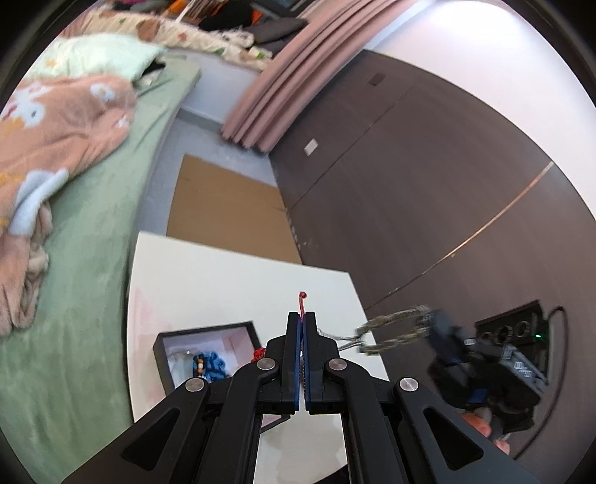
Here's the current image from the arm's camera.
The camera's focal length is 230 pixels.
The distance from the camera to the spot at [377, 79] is 0.984 m.
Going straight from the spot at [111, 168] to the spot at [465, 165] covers 1.017 m.
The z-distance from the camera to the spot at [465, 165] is 0.628 m.
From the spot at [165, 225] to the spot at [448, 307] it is 1.086 m.
